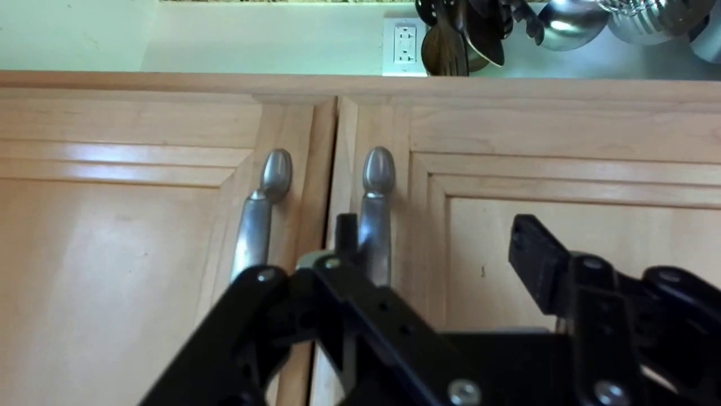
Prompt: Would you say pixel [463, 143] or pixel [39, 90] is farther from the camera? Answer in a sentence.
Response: Comparing pixel [463, 143] with pixel [39, 90], the object at greater depth is pixel [39, 90].

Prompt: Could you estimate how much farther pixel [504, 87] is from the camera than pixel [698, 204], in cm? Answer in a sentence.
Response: How much farther pixel [504, 87] is than pixel [698, 204] from the camera: 3.6 cm.

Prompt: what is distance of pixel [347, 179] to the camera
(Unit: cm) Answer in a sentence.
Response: Pixel [347, 179] lies at roughly 20.7 cm from the camera.

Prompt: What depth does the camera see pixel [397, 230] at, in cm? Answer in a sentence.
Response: Relative to the camera, pixel [397, 230] sits at a depth of 19.5 cm.

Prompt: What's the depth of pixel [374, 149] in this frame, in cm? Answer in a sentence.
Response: The camera is separated from pixel [374, 149] by 20.7 cm.

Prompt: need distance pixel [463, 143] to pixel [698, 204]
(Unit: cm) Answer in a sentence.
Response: Going straight from pixel [463, 143] to pixel [698, 204] covers 11.2 cm.

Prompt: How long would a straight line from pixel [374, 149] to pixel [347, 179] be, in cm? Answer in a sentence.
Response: Measured in 3D, the distance from pixel [374, 149] to pixel [347, 179] is 2.0 cm.

